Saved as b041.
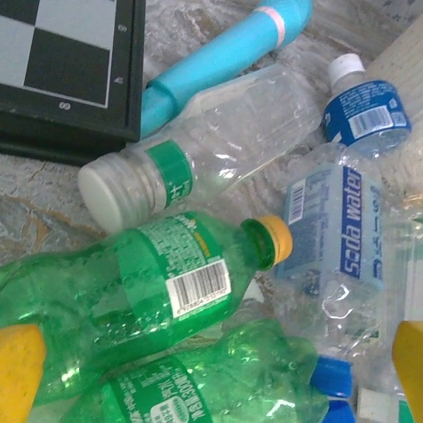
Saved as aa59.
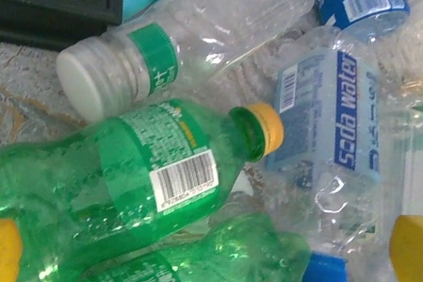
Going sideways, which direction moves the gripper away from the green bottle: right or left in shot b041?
right
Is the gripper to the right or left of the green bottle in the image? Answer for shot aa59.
right
